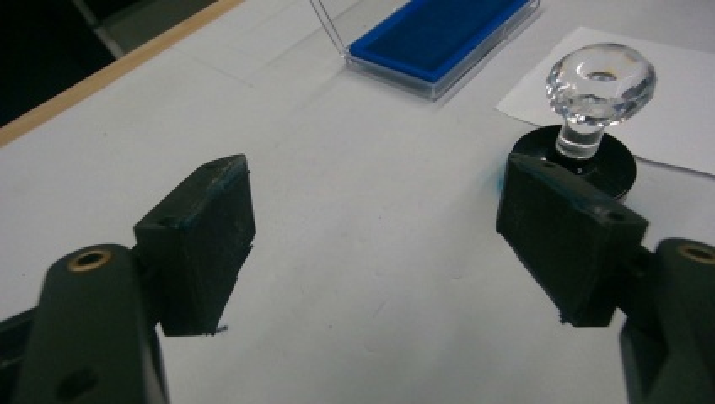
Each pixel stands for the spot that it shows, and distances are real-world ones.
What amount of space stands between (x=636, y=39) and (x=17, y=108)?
5.957ft

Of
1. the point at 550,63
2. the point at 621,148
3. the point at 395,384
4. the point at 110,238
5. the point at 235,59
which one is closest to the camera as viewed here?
the point at 395,384

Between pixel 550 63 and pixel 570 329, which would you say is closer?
pixel 570 329

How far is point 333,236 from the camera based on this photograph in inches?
7.65

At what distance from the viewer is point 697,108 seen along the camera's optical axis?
201 millimetres

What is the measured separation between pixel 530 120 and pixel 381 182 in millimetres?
98

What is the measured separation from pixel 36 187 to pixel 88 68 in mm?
1481

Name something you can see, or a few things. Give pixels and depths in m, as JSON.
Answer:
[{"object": "stamp", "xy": [591, 108], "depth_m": 0.132}]

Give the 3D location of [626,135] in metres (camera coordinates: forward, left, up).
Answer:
(0.199, -0.147, 0.037)

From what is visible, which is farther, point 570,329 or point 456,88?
point 456,88

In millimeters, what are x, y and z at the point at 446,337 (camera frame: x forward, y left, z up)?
(152, -37, -56)

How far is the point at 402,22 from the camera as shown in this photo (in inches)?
11.44

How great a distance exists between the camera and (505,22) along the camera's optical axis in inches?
10.48

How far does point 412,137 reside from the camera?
0.230 meters

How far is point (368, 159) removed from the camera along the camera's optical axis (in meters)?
0.225

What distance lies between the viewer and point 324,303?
0.171 meters

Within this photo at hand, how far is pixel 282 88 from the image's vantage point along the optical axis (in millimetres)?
294

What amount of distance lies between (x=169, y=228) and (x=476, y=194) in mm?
159
